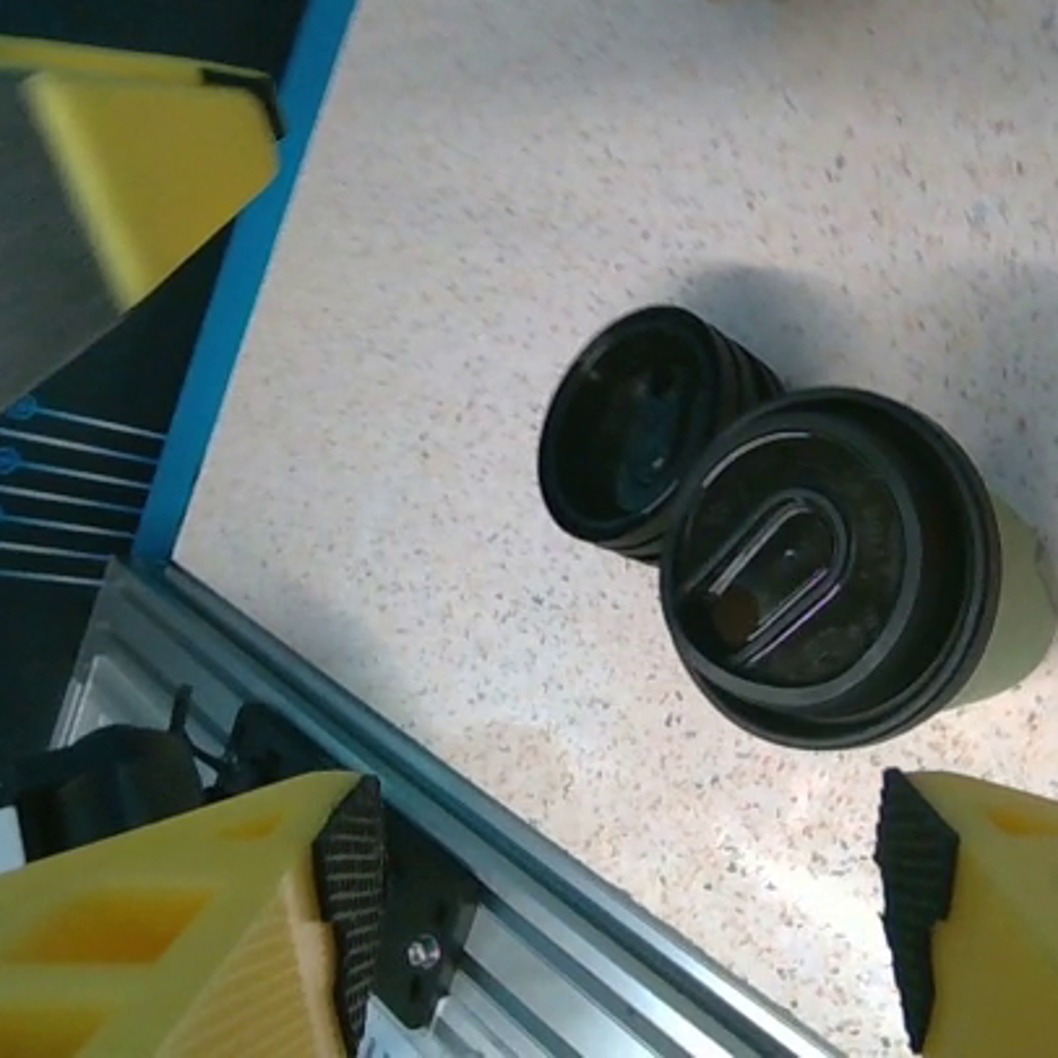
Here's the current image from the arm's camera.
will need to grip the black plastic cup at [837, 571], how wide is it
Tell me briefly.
The black plastic cup at [837, 571] is approximately 0.081 m in width.
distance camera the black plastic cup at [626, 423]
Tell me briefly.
The range from the camera to the black plastic cup at [626, 423] is 0.388 m.
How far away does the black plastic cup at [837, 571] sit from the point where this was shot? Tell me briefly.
The black plastic cup at [837, 571] is at a depth of 0.231 m.
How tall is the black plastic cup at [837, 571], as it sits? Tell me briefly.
The black plastic cup at [837, 571] stands 0.124 m high.
